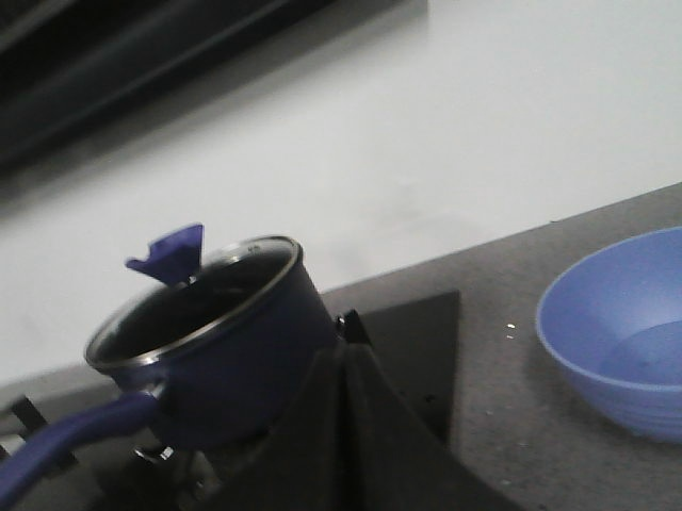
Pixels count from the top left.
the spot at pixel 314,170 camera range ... 608 millimetres
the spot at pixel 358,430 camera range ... 81 millimetres
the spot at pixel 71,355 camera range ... 807 millimetres
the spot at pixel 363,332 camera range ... 465 millimetres
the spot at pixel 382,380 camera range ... 95 millimetres
